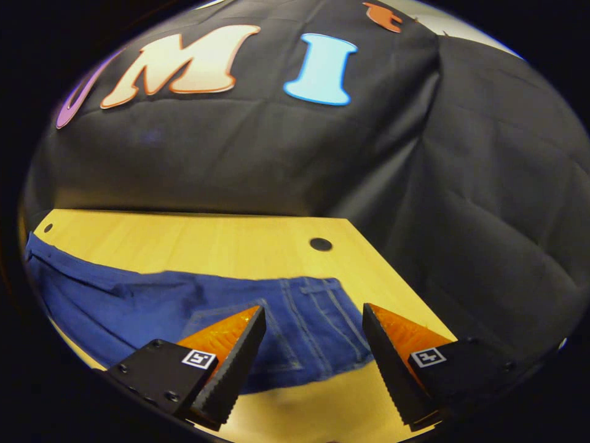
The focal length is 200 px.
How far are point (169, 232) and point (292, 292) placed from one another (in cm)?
30.8

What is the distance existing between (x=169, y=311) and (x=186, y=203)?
13.02 inches

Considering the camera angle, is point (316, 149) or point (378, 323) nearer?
point (378, 323)

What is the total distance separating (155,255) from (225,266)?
147mm

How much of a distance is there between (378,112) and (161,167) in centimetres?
60.5

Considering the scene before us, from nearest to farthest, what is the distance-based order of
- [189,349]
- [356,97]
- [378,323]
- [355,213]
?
1. [189,349]
2. [378,323]
3. [356,97]
4. [355,213]

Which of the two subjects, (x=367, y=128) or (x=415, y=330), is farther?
(x=367, y=128)

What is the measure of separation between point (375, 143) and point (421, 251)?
487 millimetres

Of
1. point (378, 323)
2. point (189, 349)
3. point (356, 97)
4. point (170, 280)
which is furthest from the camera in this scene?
point (356, 97)

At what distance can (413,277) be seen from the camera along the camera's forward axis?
662 millimetres

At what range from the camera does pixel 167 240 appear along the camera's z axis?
34.8 centimetres

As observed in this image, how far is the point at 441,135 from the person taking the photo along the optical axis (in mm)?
502

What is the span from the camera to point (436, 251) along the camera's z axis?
1.887 feet

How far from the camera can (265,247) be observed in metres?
0.41

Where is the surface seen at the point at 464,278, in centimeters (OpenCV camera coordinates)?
(56.6, 21.8, 45.0)

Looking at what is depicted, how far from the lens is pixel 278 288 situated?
0.28 m

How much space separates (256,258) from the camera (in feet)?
1.20

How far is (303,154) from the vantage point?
46.8 centimetres

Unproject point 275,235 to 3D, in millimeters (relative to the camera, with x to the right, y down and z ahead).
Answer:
(-46, 36, 456)

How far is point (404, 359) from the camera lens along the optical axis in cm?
5.8

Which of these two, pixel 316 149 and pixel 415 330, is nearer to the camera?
pixel 415 330

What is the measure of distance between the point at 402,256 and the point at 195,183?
0.80 m

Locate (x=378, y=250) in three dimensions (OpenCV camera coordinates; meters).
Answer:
(0.360, 0.141, 0.790)
